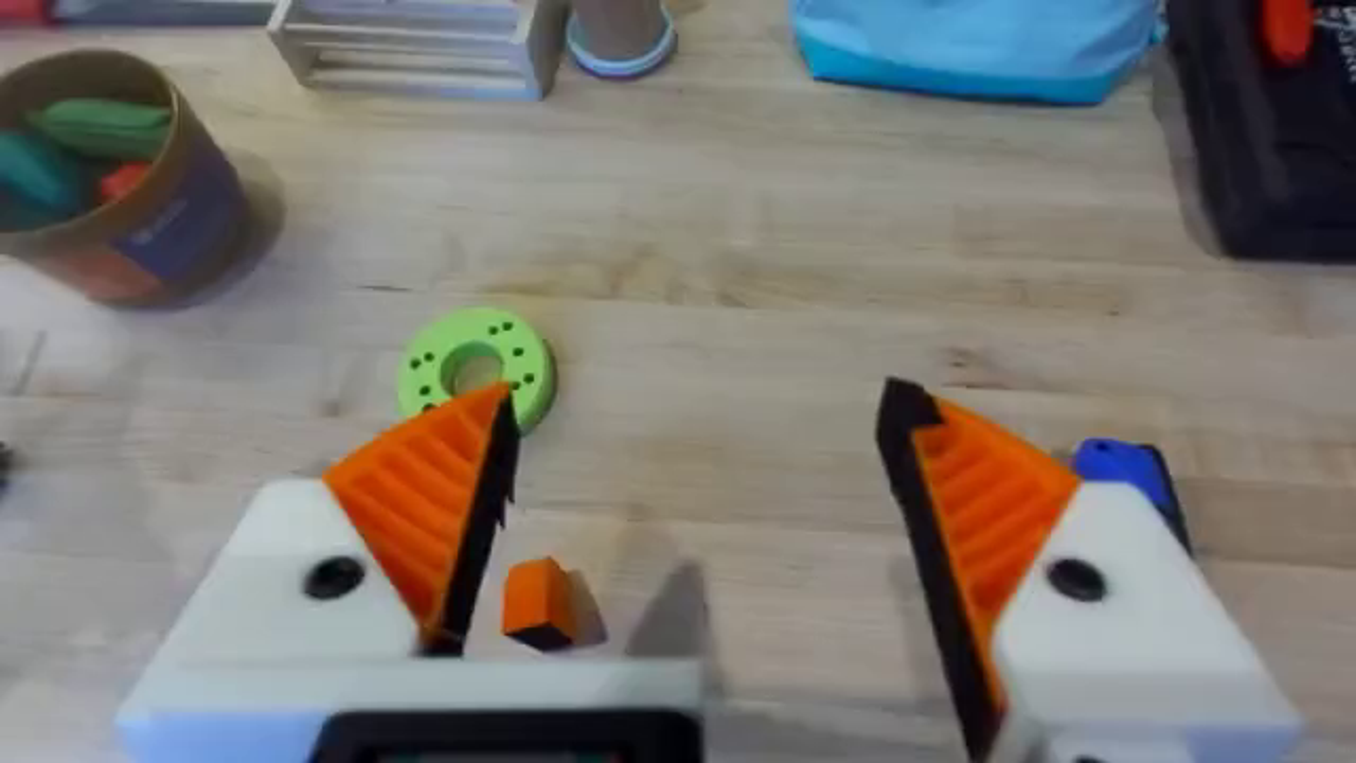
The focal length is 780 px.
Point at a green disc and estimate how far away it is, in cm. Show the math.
Position in the image: (477, 340)
Endpoints: (405, 355), (554, 377)
Apparent size = √((554 − 405)² + (377 − 355)²) = 151 px
Actual size ≈ 9.0 cm
Depth = focal length × actual size ÷ apparent size = 780 × 9.0 ÷ 151 = 46.5 cm
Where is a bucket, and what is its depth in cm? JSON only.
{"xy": [149, 246], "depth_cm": 44.5}
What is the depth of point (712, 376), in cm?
46.5
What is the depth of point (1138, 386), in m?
0.453
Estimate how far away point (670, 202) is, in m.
0.520
